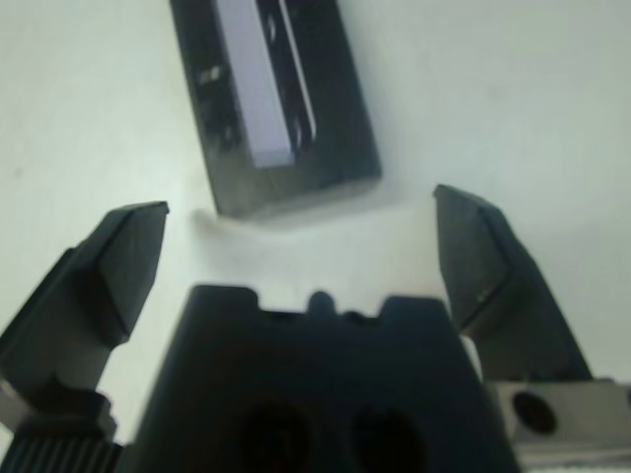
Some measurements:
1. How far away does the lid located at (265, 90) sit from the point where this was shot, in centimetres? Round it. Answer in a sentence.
The lid located at (265, 90) appears at a camera distance of 9 cm.
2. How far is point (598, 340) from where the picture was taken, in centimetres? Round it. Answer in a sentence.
In this image, the depth of point (598, 340) is roughly 10 cm.
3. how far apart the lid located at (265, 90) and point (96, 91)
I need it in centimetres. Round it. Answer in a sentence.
The lid located at (265, 90) and point (96, 91) sit about 8 cm from each other.
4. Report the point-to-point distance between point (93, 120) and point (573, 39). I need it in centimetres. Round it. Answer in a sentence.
A string stretched from point (93, 120) to point (573, 39) would measure 18 cm.
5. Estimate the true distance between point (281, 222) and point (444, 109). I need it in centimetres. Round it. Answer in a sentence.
The actual distance between point (281, 222) and point (444, 109) is close to 7 cm.
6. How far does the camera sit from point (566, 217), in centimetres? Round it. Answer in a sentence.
The range from the camera to point (566, 217) is 10 cm.
